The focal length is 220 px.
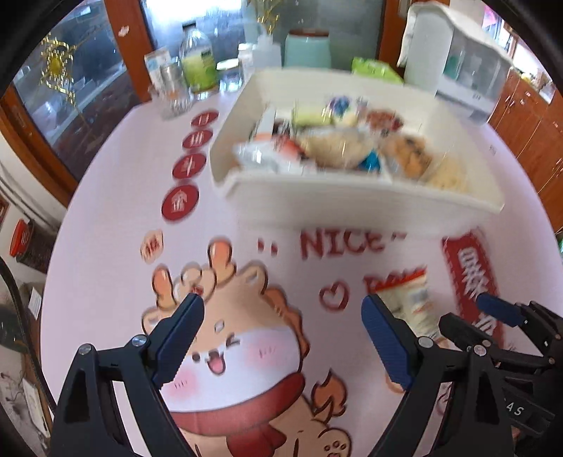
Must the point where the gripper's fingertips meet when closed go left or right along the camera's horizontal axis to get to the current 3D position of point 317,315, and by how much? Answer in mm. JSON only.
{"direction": "right", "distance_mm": 35}

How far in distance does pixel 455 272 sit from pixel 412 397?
0.747 feet

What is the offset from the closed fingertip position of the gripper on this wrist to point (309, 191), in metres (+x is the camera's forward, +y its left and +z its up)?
(0.037, -0.023, 0.072)

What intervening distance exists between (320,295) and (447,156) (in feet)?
0.741

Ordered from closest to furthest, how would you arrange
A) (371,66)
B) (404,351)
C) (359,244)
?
1. (404,351)
2. (359,244)
3. (371,66)

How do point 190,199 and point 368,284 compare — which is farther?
point 190,199

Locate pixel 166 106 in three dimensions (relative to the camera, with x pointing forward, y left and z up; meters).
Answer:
(0.354, 0.242, 0.282)

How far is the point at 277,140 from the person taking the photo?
185 millimetres

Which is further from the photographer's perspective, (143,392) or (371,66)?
(371,66)

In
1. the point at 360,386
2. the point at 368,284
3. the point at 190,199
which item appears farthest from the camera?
the point at 190,199

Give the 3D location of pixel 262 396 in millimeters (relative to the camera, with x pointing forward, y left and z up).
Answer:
(154, 15, -140)

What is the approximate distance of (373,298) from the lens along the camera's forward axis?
0.101 metres

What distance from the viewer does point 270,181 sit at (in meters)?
0.159

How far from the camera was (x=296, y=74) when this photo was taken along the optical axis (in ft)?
0.866

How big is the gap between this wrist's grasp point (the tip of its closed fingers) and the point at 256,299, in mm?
74

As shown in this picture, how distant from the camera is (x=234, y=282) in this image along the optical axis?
20.6 centimetres

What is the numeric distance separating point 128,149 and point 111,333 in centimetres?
35.0

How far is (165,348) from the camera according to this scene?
0.066 metres

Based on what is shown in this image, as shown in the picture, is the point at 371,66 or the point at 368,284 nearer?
the point at 368,284

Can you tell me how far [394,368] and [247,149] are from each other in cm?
18.9

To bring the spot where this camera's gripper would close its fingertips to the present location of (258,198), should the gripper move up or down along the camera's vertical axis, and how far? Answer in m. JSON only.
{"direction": "up", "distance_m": 0.069}

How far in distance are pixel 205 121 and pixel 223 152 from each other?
21.5 cm

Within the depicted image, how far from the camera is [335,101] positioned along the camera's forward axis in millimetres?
261

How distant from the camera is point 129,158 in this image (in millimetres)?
318

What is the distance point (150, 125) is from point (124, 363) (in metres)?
0.489

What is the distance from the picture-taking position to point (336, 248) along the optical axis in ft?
0.712

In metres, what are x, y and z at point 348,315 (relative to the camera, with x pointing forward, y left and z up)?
(0.186, -0.064, -0.071)
